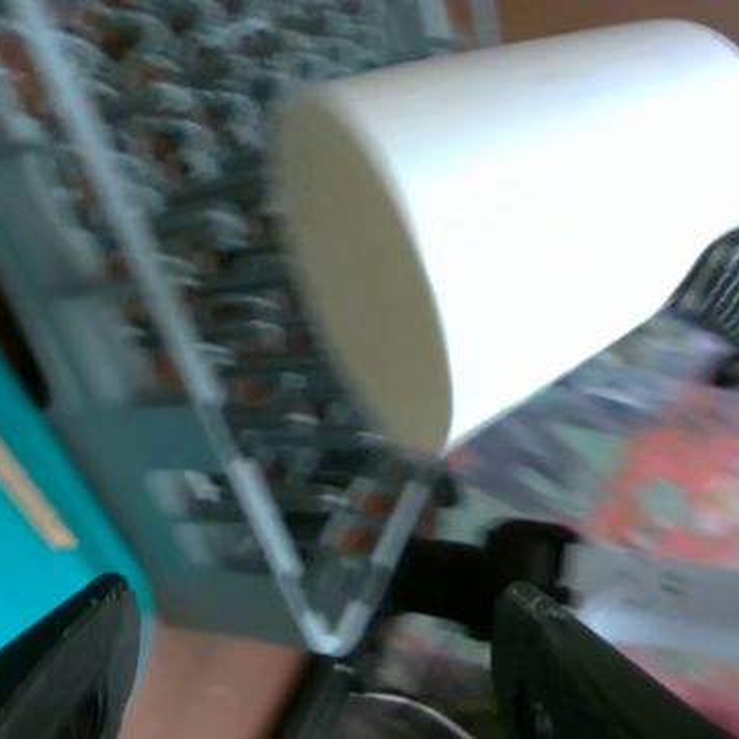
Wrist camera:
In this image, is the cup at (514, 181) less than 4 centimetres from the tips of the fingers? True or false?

False

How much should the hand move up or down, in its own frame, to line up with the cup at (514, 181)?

Up by 5.1 centimetres

